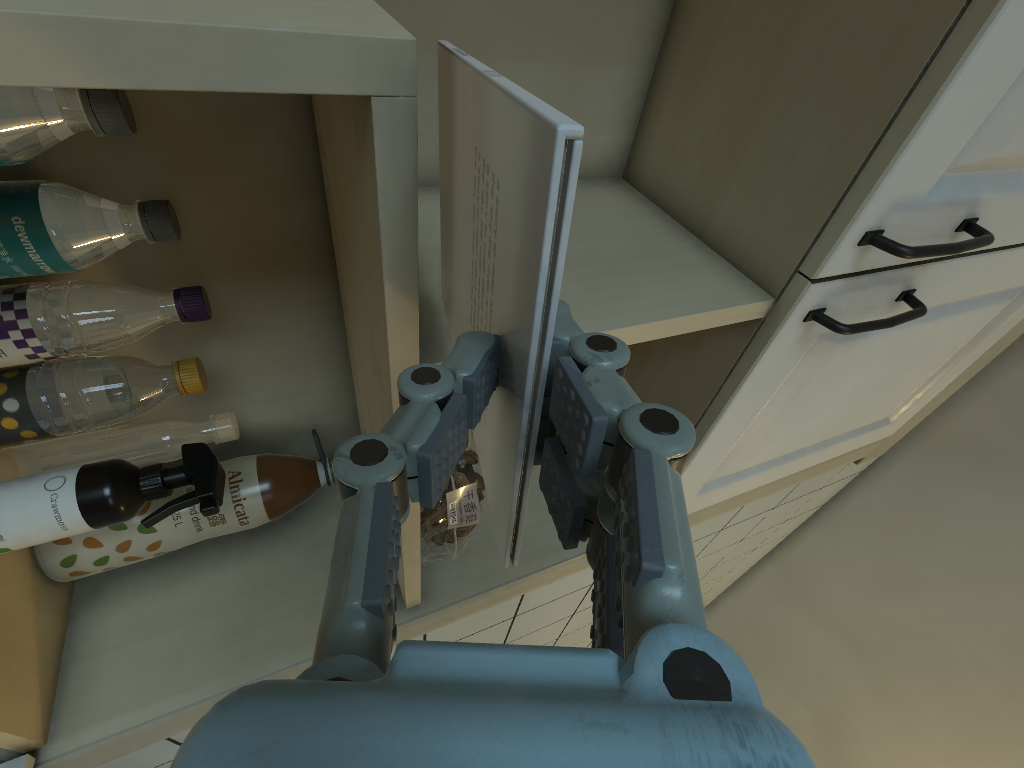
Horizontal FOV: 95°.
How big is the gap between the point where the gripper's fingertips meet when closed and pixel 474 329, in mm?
54

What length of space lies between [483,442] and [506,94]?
0.124 metres

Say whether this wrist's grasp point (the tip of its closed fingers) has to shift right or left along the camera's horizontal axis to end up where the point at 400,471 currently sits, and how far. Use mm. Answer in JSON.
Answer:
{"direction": "left", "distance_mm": 22}

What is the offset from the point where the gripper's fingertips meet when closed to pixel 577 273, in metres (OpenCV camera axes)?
(0.059, -0.094, 0.272)

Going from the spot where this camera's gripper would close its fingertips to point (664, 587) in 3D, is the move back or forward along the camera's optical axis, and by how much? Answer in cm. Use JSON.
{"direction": "back", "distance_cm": 7.7}

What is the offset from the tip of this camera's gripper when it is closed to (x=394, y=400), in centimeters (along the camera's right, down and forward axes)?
(-7.9, 1.5, 17.7)

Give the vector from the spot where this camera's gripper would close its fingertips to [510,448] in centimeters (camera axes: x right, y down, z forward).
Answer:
(0.1, 2.4, -0.3)

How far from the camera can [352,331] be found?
50.0 cm

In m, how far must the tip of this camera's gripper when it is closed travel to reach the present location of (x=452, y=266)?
0.126

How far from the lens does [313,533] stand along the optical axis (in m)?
0.652

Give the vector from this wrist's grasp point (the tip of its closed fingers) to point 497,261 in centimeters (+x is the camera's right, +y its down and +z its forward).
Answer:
(-0.3, -3.2, -0.5)

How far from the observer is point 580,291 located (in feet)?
1.306

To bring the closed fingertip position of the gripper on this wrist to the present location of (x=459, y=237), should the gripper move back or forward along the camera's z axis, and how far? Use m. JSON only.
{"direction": "forward", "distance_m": 0.072}

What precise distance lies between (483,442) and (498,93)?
0.404 ft

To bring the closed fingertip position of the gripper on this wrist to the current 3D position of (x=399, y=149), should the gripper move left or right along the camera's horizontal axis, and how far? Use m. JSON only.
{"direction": "left", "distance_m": 0.049}

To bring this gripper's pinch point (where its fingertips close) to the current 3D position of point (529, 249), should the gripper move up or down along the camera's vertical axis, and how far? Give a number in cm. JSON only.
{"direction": "up", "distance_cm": 2.6}

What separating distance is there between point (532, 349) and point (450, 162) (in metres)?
0.155

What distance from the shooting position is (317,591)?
60.0 cm

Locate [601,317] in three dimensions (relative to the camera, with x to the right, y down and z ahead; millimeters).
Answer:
(71, -53, 376)

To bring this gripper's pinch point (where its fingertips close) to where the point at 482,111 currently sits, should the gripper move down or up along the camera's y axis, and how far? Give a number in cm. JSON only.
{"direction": "up", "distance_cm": 7.9}
